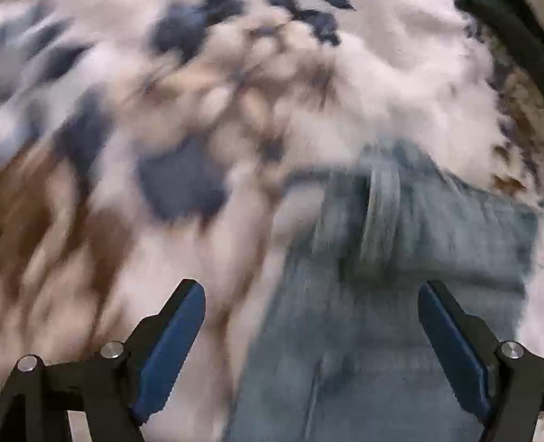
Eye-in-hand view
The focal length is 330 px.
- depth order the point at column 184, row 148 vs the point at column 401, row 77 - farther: The point at column 401, row 77
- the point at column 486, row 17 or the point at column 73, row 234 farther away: The point at column 486, row 17
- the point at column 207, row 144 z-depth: 152 mm
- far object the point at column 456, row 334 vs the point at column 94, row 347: The point at column 94, row 347
